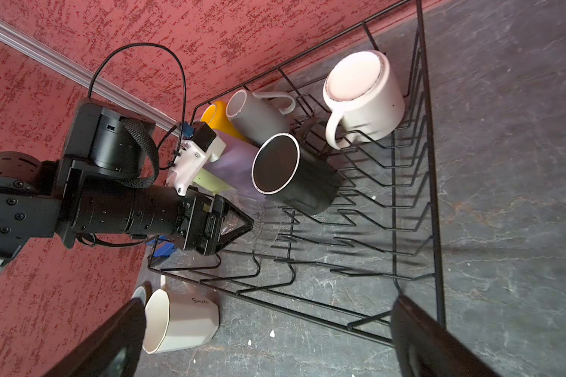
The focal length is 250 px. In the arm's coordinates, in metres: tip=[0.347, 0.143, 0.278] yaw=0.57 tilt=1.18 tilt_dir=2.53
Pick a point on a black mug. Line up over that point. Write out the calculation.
Black mug: pixel (292, 176)
Going straight down, the gripper lands at: (431, 327)
Offset right in the picture: about -0.070 m
Offset up in the picture: about 0.141 m
Picture right, in the arm's axes = (cos(yaw), sin(yaw)) = (cos(0.57), sin(0.57)) = (0.842, 0.540)
Picture up, in the arm's axes = (-sin(yaw), cos(yaw)) = (-0.540, 0.842)
Move = offset right * picture right + offset up * picture up = -0.070 * (0.842, 0.540) + 0.141 * (-0.540, 0.842) = (-0.135, 0.081) m
Goal = tip + move = (0.347, 0.143) + (-0.135, 0.081) = (0.212, 0.224) m
Distance to move = sqrt((-0.135)^2 + 0.081^2) = 0.157 m
Lined up before the move (within 0.02 m)? 0.157 >= 0.02, so no
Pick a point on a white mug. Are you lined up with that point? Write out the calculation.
White mug: pixel (364, 101)
Going straight down, the gripper lands at: (431, 327)
Offset right in the picture: about 0.022 m (as if seen from straight overhead; perspective puts the point's pixel left of the landing spot)
Offset up in the picture: about 0.207 m
Picture right, in the arm's axes = (cos(yaw), sin(yaw)) = (cos(0.57), sin(0.57)) = (0.842, 0.540)
Picture up, in the arm's axes = (-sin(yaw), cos(yaw)) = (-0.540, 0.842)
Move = offset right * picture right + offset up * picture up = 0.022 * (0.842, 0.540) + 0.207 * (-0.540, 0.842) = (-0.093, 0.186) m
Goal = tip + move = (0.347, 0.143) + (-0.093, 0.186) = (0.254, 0.329) m
Distance to move = sqrt((-0.093)^2 + 0.186^2) = 0.208 m
Lined up (within 0.02 m)? 0.208 >= 0.02, so no
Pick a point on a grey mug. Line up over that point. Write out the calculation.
Grey mug: pixel (257, 120)
Going straight down, the gripper lands at: (431, 327)
Offset right in the picture: about -0.148 m
Offset up in the picture: about 0.285 m
Picture right, in the arm's axes = (cos(yaw), sin(yaw)) = (cos(0.57), sin(0.57)) = (0.842, 0.540)
Picture up, in the arm's axes = (-sin(yaw), cos(yaw)) = (-0.540, 0.842)
Move = offset right * picture right + offset up * picture up = -0.148 * (0.842, 0.540) + 0.285 * (-0.540, 0.842) = (-0.279, 0.160) m
Goal = tip + move = (0.347, 0.143) + (-0.279, 0.160) = (0.068, 0.303) m
Distance to move = sqrt((-0.279)^2 + 0.160^2) = 0.322 m
Lined up before the move (within 0.02 m)? 0.322 >= 0.02, so no
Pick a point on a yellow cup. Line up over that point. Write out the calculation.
Yellow cup: pixel (214, 118)
Going straight down, the gripper lands at: (431, 327)
Offset right in the picture: about -0.230 m
Offset up in the picture: about 0.321 m
Picture right, in the arm's axes = (cos(yaw), sin(yaw)) = (cos(0.57), sin(0.57)) = (0.842, 0.540)
Picture up, in the arm's axes = (-sin(yaw), cos(yaw)) = (-0.540, 0.842)
Move = offset right * picture right + offset up * picture up = -0.230 * (0.842, 0.540) + 0.321 * (-0.540, 0.842) = (-0.367, 0.146) m
Goal = tip + move = (0.347, 0.143) + (-0.367, 0.146) = (-0.020, 0.289) m
Distance to move = sqrt((-0.367)^2 + 0.146^2) = 0.395 m
Lined up before the move (within 0.02 m)? 0.395 >= 0.02, so no
